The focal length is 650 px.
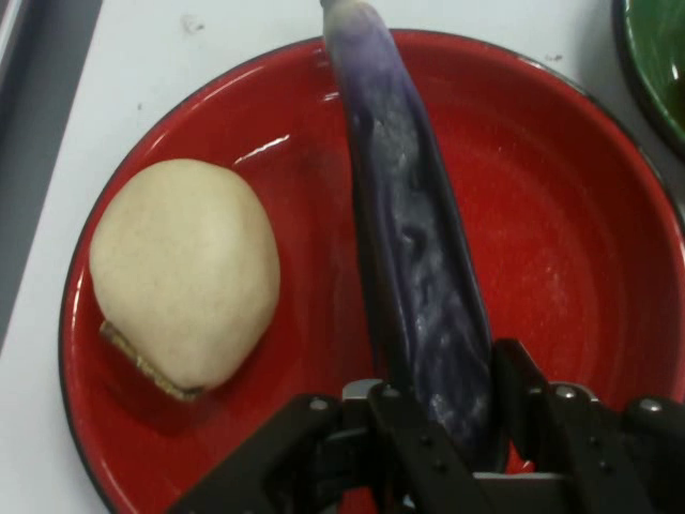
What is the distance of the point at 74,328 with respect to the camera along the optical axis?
0.256m

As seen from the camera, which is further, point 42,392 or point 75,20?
point 75,20

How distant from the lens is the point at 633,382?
0.791 feet

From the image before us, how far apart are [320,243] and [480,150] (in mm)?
83

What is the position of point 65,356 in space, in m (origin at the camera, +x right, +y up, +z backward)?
(-0.108, -0.039, -0.253)

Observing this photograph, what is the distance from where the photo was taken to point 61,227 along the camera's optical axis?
320 millimetres

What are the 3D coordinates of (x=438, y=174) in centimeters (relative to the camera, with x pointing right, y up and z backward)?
(2.8, 2.4, -18.8)

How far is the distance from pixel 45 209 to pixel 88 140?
4.1 centimetres

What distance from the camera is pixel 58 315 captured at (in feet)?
0.993

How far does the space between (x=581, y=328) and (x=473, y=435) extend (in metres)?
0.112

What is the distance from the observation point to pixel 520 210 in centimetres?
27.9

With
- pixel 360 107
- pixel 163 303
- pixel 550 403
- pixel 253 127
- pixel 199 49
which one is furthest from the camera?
pixel 199 49

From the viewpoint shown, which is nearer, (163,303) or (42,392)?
(163,303)

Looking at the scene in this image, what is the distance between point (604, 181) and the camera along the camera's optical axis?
25.6 centimetres

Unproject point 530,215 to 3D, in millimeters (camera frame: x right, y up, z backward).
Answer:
(80, 17, -277)

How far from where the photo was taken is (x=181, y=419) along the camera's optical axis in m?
0.268

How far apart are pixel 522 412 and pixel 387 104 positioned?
9.7 cm

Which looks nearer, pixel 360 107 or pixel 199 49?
pixel 360 107

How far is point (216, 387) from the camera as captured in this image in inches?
9.75

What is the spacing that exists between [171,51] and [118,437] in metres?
0.204

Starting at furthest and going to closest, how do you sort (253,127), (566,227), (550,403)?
(253,127)
(566,227)
(550,403)

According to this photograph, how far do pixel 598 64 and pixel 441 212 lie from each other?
16.8 cm

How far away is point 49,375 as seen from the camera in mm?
292
